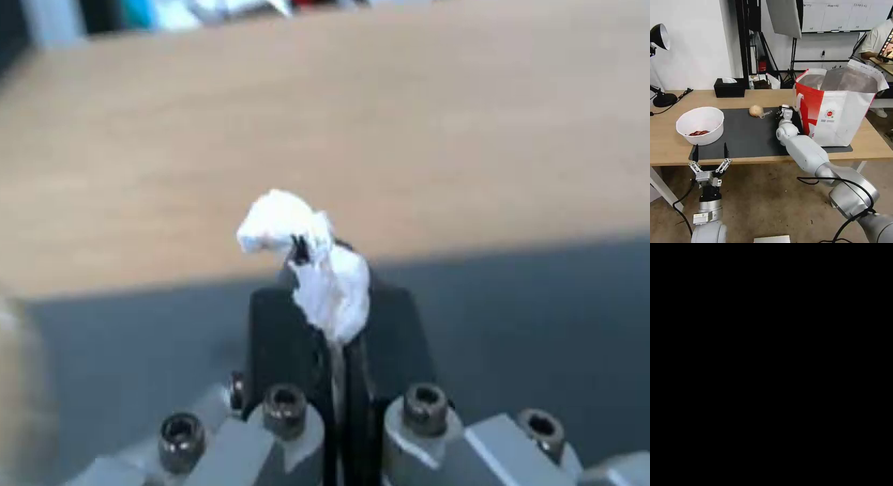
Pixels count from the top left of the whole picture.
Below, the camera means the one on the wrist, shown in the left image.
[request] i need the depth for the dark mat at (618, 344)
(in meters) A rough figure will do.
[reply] It's 0.16 meters away.
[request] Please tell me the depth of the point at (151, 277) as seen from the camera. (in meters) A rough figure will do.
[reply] Estimated at 0.19 meters.
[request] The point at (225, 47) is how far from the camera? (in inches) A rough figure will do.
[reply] Its depth is about 14 inches.
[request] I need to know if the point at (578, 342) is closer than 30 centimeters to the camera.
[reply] Yes.
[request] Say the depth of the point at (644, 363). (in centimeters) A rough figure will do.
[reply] 15 centimeters.
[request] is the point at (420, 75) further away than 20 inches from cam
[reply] No.
